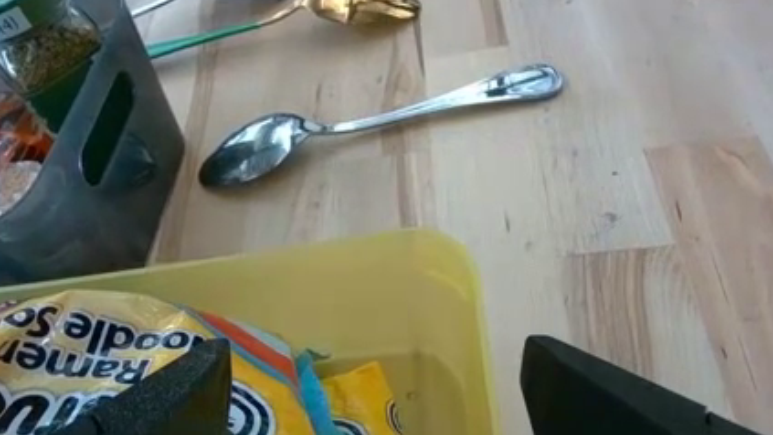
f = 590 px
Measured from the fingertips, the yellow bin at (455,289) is 7.7 centimetres away.
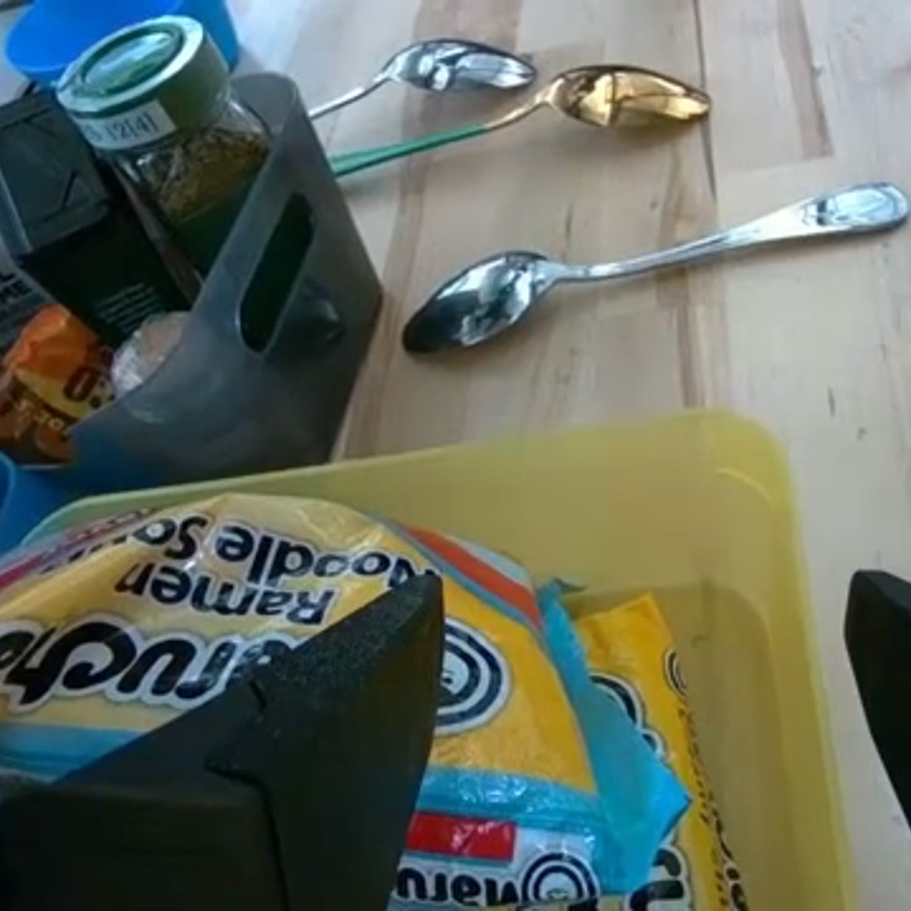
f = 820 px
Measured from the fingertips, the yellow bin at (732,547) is 10.1 centimetres away.
